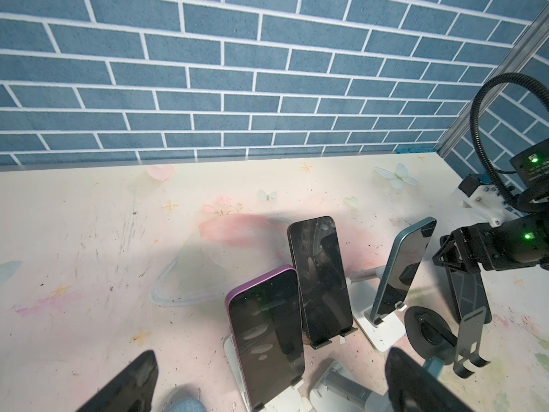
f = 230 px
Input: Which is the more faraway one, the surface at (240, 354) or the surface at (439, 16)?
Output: The surface at (439, 16)
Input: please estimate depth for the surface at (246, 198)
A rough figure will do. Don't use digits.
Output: Forty-nine centimetres
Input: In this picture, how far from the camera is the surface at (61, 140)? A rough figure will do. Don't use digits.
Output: Forty-six centimetres
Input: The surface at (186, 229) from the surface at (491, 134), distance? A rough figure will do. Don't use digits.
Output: Eighty-three centimetres
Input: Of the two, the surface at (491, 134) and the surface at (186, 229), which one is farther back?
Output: The surface at (491, 134)
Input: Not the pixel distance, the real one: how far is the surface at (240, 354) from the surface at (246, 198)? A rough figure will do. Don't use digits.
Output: Thirty-two centimetres
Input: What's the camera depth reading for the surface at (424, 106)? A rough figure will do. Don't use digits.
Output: Sixty-five centimetres
